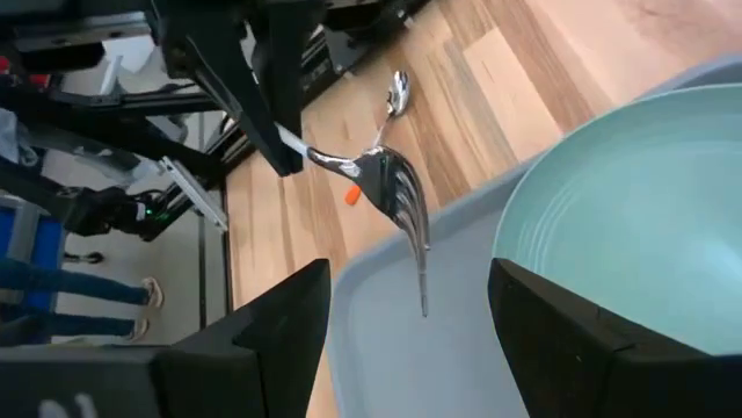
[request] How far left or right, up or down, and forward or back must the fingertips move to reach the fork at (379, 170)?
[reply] left 9 mm, up 22 mm, forward 34 mm
